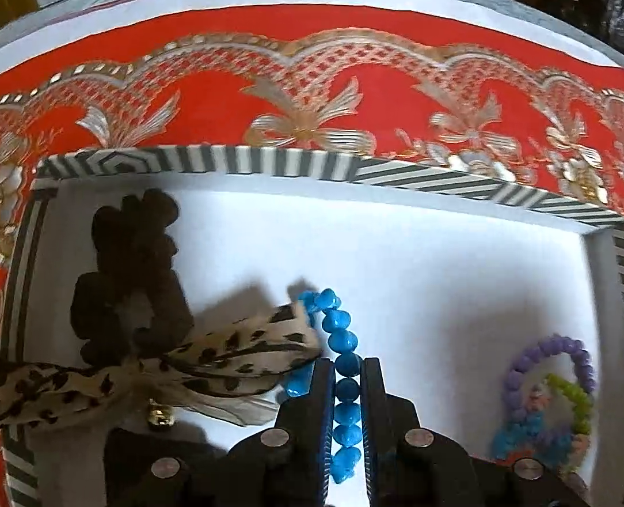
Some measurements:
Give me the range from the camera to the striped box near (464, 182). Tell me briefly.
The camera sees the striped box near (464, 182) at a depth of 15 centimeters.
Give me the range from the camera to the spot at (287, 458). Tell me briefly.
The camera sees the spot at (287, 458) at a depth of 7 centimeters.
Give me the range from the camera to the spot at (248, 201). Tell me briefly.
The camera sees the spot at (248, 201) at a depth of 16 centimeters.
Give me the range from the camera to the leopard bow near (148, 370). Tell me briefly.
The camera sees the leopard bow near (148, 370) at a depth of 12 centimeters.
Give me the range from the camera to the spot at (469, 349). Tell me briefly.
The camera sees the spot at (469, 349) at a depth of 15 centimeters.
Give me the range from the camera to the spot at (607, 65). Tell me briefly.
The camera sees the spot at (607, 65) at a depth of 28 centimeters.
